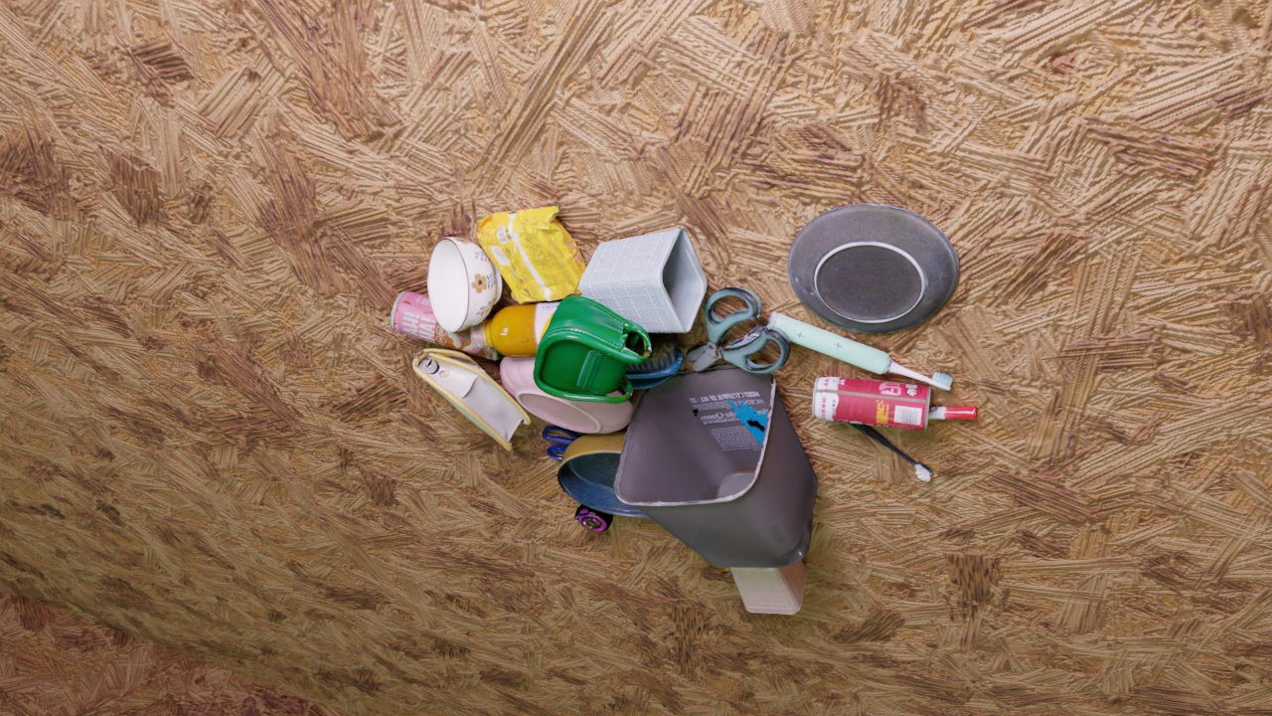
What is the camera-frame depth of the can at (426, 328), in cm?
119.4
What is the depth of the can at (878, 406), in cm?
108.6
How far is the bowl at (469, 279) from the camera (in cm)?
110.6
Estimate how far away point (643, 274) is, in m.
0.980
